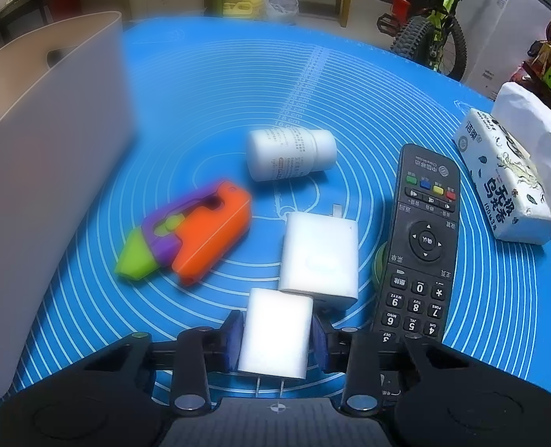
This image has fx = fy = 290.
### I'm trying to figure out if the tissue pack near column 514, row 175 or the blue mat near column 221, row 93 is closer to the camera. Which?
tissue pack

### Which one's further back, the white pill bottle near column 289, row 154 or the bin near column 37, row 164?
white pill bottle

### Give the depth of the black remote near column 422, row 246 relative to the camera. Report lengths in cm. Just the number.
15.9

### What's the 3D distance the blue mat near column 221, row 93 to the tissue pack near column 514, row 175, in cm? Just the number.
29.2

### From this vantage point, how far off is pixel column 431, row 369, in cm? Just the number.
6.1

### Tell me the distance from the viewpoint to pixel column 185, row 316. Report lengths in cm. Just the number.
16.5

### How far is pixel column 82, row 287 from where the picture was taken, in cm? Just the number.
16.7

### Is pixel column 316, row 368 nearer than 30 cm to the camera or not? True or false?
True.

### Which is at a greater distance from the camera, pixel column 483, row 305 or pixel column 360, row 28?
pixel column 360, row 28

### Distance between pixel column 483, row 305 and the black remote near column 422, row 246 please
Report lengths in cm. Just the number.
9.1

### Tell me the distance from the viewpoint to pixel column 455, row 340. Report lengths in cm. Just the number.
16.5

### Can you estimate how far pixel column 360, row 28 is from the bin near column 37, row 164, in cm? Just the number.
210.3

